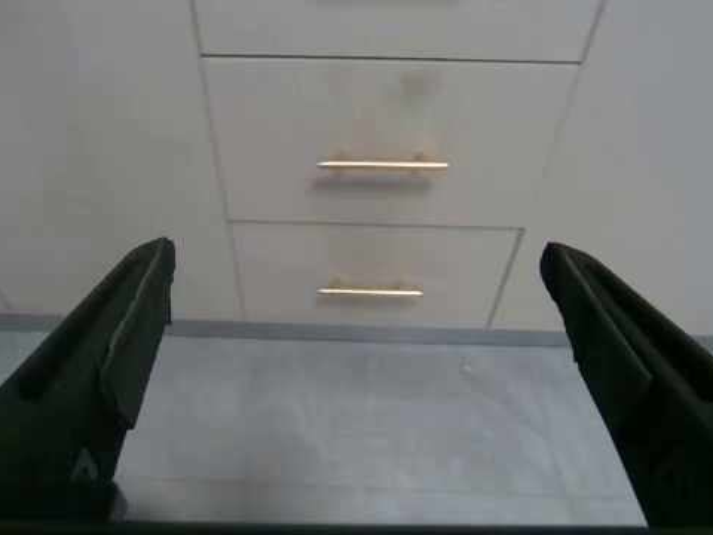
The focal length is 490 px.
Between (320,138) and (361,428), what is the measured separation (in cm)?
45.8

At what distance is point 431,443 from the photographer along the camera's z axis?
2.545 ft

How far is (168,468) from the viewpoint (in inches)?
27.93

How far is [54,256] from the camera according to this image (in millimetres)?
742

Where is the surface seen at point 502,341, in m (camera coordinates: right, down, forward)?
(0.273, 0.138, 0.935)

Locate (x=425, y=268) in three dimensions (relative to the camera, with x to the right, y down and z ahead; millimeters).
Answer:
(107, 1, 778)

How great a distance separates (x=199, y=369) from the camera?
0.838 meters

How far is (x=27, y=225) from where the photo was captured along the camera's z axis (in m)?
0.696

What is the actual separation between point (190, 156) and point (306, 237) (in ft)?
0.659

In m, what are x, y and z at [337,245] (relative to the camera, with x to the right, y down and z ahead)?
(-0.030, -0.033, 0.739)

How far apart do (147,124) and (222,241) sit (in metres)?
0.206

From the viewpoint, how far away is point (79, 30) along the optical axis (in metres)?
0.506

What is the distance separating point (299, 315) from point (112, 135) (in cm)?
41.9

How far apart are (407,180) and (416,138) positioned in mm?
63

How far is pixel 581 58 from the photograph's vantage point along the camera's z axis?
1.827 ft

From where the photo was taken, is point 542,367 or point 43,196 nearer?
point 43,196

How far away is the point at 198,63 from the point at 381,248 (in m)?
0.361

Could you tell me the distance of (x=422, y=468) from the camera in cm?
74.5

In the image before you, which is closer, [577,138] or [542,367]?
[577,138]

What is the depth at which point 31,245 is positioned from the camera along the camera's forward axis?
2.378 ft
